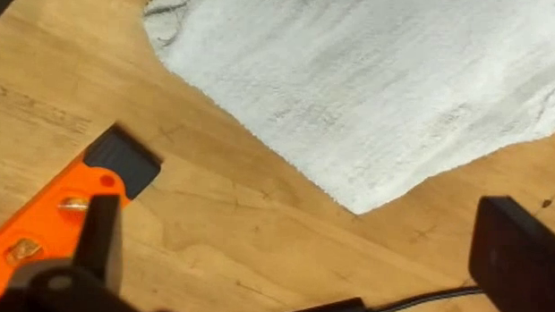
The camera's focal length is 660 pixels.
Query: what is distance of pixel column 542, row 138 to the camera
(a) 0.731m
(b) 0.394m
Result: b
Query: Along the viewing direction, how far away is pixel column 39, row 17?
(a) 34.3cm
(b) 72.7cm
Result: a
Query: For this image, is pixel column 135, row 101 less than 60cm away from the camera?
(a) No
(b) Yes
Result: b
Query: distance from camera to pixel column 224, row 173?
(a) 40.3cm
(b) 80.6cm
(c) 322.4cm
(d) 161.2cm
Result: a
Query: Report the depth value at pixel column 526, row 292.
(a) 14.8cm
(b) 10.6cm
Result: a
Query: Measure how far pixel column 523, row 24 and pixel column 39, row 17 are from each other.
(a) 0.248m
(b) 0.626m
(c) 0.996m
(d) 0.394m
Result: a
